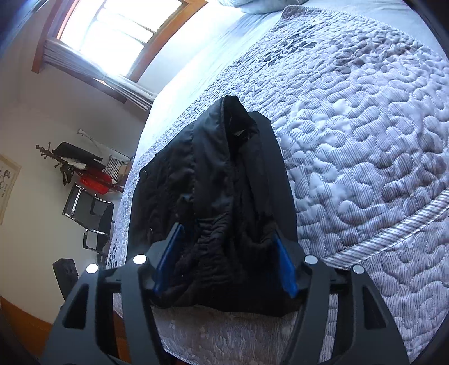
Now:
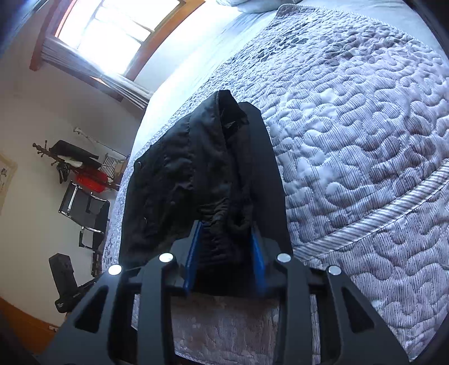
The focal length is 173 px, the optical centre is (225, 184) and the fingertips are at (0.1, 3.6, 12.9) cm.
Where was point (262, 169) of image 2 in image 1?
[273, 183]
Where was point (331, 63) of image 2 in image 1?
[342, 70]
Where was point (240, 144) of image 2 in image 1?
[250, 155]
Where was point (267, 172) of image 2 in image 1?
[278, 187]
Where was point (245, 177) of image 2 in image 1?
[256, 191]
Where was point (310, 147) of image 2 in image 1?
[323, 163]
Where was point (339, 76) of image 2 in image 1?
[351, 85]
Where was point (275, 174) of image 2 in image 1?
[286, 189]
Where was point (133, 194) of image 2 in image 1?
[139, 204]
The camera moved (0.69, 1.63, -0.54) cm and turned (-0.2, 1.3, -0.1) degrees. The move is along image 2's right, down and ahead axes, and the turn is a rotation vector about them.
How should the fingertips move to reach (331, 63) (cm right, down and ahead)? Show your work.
Match in image 1: (342, 70)
Lens distortion: too large to triangulate
Depth: about 17.2 cm
Right of the camera: about 15.7 cm
Down from the camera: about -18.0 cm
Offset = (right, down, depth) - fingertips = (15.7, -18.0, 17.2) - (0.1, 3.6, 12.9) = (15.6, -21.6, 4.3) cm
Is that point where the fingertips would close? no
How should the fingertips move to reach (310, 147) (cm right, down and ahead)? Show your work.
Match in image 1: (323, 163)
Lens distortion: large, but it mostly cancels out here
With the camera's turn undone = (323, 163) rotated by (0.2, -1.3, 0.1) degrees = (318, 163)
Shift in y = 163 - 147 = 16 px
Pixels from centre = 163 - 184 = -21 px
Depth = (focal length * move down - pixels from centre * move ahead) / shift = (173 * 1.63 - (-21) * (-0.54)) / 16 = (281.99 - 11.34) / 16 = 270.65 / 16 = 16.9 cm
Right of the camera: about 9.3 cm
Down from the camera: about -4.0 cm
Offset = (right, down, depth) - fingertips = (9.3, -4.0, 16.9) - (0.1, 3.6, 12.9) = (9.2, -7.6, 4.0) cm
Is that point where the fingertips would close? no
